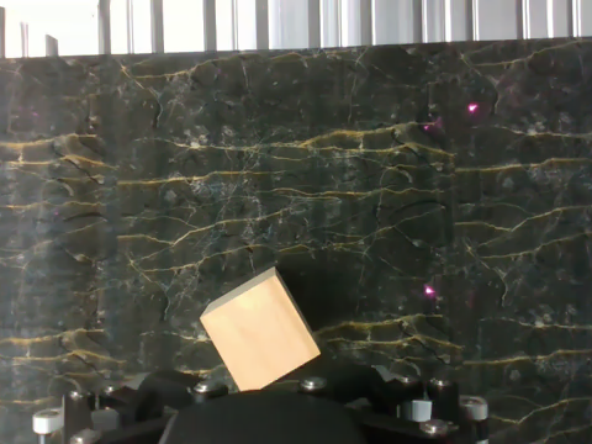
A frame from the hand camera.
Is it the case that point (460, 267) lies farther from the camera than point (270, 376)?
Yes

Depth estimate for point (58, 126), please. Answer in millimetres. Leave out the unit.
407

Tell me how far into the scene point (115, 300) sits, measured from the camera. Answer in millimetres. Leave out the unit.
410

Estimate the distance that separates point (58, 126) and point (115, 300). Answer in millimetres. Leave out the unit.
136

